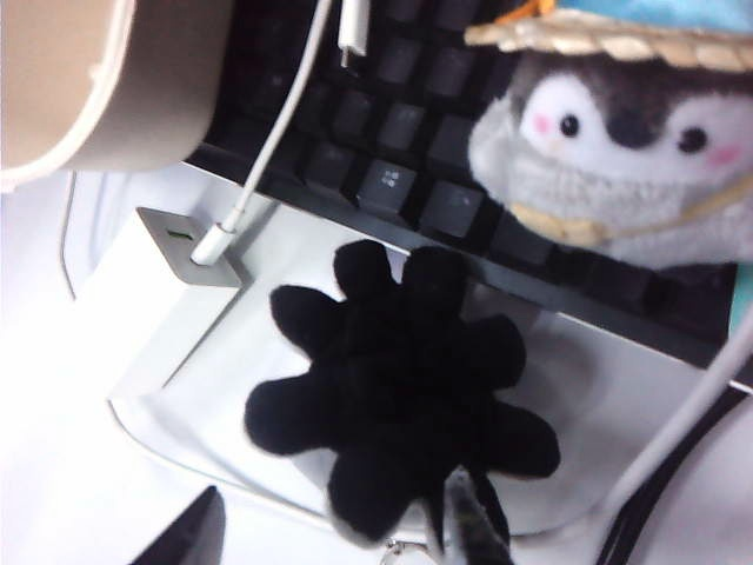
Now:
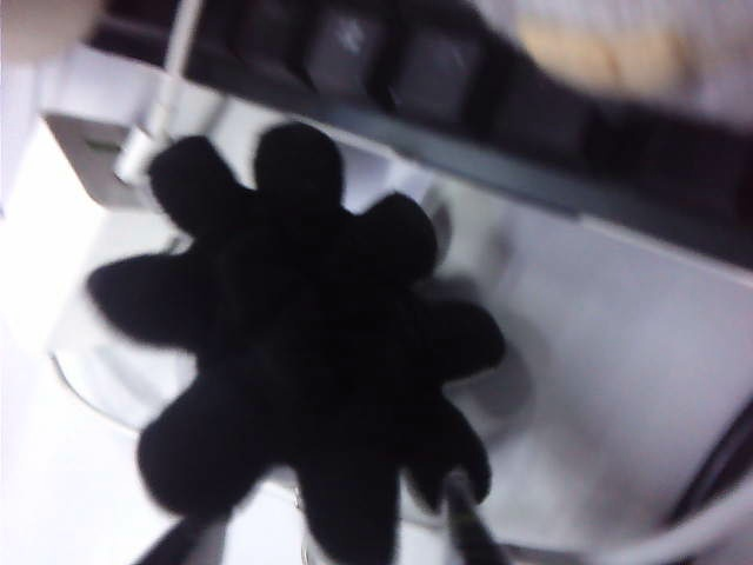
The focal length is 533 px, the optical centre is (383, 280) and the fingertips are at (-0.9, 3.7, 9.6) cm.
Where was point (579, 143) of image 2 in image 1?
[546, 262]
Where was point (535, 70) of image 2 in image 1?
[517, 217]
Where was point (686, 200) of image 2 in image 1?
[614, 301]
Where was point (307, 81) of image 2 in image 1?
[355, 203]
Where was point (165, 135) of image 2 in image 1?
[234, 230]
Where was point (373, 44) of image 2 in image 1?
[409, 186]
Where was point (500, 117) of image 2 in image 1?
[494, 240]
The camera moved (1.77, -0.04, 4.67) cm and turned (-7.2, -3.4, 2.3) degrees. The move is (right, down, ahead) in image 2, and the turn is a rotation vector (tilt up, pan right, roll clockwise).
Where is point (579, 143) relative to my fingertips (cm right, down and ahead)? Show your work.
Match in image 1: (546, 262)
Lens distortion: small
Without the rotation = (546, 262) rotated by (7.2, 3.4, -2.3) degrees = (581, 186)
Disparity in y = 186 - 143 = 43 px
Pixels from centre = 186 - 280 = -94 px
Depth = (focal length * move down - pixels from centre * move ahead) / disparity = (533 * (-0.04) - (-94) * 4.67) / 43 = (-21.32 - (-438.98)) / 43 = 417.66 / 43 = 9.7 cm
Right of the camera = (x - centre x) * depth / focal length = (579 - 383) * 9.7 / 533 = 3.6 cm
Down from the camera = (y - centre y) * depth / focal length = (143 - 280) * 9.7 / 533 = -2.5 cm
Offset = (right, down, depth) - fingertips = (3.6, -2.5, 9.7) - (-0.9, 3.7, 9.6) = (4.5, -6.2, 0.1) cm
If I closed now, would that point be between the fingertips? no
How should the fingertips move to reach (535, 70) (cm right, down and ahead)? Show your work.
Match in image 1: (517, 217)
Lens distortion: small
Without the rotation = (517, 217) rotated by (7.2, 3.4, -2.3) degrees = (551, 140)
Disparity in y = 140 - 70 = 70 px
Pixels from centre = 140 - 280 = -140 px
Depth = (focal length * move down - pixels from centre * move ahead) / disparity = (533 * (-0.04) - (-140) * 4.67) / 70 = (-21.32 - (-653.8)) / 70 = 632.48 / 70 = 9.0 cm
Right of the camera = (x - centre x) * depth / focal length = (535 - 383) * 9.0 / 533 = 2.6 cm
Down from the camera = (y - centre y) * depth / focal length = (70 - 280) * 9.0 / 533 = -3.5 cm
Offset = (right, down, depth) - fingertips = (2.6, -3.5, 9.0) - (-0.9, 3.7, 9.6) = (3.5, -7.2, -0.6) cm
If I closed now, would that point be between the fingertips? no
